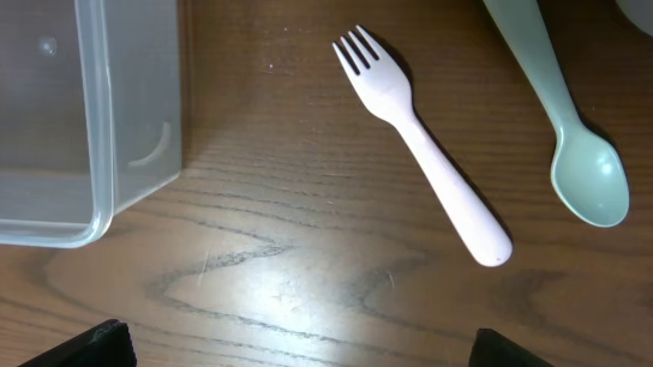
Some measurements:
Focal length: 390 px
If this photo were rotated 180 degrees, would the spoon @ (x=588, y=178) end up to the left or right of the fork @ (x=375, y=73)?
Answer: left
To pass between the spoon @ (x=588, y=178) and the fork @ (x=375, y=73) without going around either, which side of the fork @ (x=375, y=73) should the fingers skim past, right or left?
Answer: right
